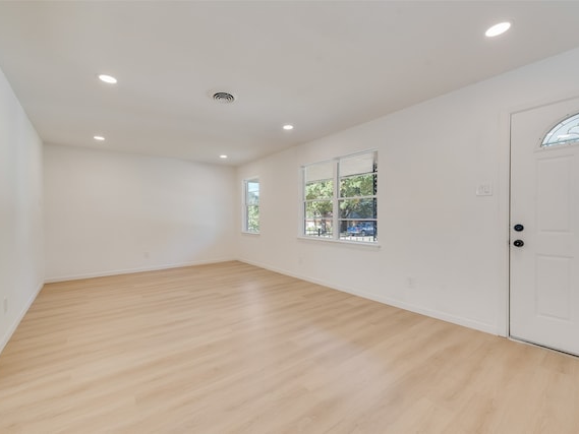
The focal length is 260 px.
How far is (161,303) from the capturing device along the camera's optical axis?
3470mm

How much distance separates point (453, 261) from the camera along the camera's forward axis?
288cm

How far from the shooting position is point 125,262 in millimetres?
5270

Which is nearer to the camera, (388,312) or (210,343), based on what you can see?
(210,343)

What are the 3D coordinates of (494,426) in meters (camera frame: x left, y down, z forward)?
(-1.14, 1.17, 1.49)

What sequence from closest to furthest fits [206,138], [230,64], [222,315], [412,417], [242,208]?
[412,417], [230,64], [222,315], [206,138], [242,208]

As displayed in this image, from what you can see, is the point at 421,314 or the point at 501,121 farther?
the point at 421,314

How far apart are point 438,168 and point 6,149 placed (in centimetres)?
442

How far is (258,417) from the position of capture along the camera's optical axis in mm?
1518

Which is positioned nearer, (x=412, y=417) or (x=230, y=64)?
(x=412, y=417)

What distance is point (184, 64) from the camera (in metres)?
2.21

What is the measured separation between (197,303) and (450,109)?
3.85m

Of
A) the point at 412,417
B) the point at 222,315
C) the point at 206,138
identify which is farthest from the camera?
the point at 206,138

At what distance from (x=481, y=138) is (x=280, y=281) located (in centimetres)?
350

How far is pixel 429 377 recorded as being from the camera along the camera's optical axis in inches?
75.6

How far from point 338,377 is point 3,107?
3725 mm

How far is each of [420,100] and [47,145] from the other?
606 centimetres

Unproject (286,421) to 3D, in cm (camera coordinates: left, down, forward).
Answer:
(2, 117, 149)

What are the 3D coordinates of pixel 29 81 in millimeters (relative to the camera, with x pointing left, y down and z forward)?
(2538, -1315, 2435)

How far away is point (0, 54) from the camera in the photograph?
6.60 ft

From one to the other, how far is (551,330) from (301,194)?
356cm

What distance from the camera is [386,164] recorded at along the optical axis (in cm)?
351

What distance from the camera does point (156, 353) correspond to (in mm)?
2203
